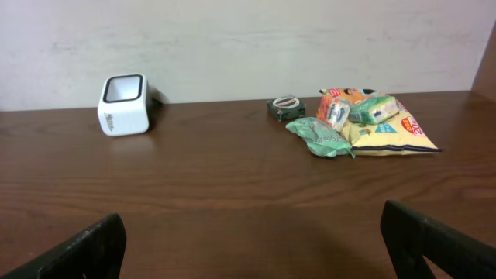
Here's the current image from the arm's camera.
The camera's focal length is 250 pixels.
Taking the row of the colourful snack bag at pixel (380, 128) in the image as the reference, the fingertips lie below it.
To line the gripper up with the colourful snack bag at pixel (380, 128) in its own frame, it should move 20 centimeters right and 7 centimeters down.
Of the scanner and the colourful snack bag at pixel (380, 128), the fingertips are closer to the colourful snack bag.
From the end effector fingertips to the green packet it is 33 centimeters.
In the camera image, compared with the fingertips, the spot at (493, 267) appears lower.
